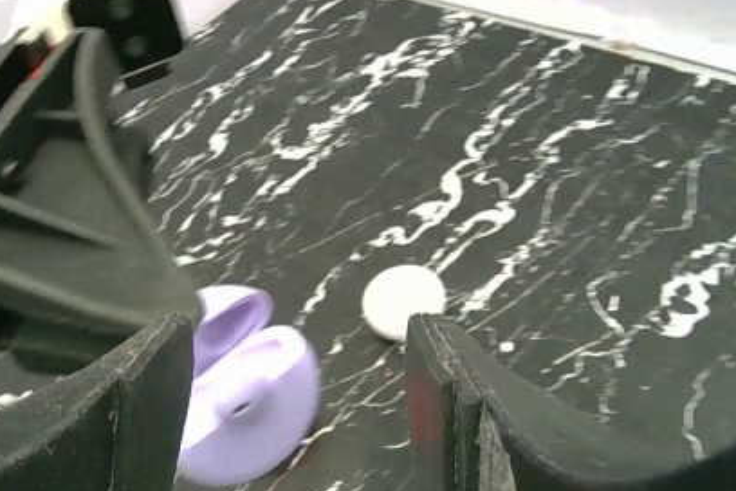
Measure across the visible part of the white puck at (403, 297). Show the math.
Physical size ≈ 4.9 cm
Edges: (369, 322), (435, 275)
Size in the image = √((435 - 369)² + (322 - 275)²) = 81 px
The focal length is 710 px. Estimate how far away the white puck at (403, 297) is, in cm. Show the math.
Depth = focal length × physical size / size in the image = 710 × 4.9 / 81 = 43.0 cm
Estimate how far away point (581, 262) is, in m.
0.42
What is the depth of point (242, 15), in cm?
75.6
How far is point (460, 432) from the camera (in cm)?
9.3
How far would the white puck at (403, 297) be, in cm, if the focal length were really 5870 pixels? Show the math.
Depth = focal length × physical size / size in the image = 5870 × 4.9 / 81 = 355.1 cm
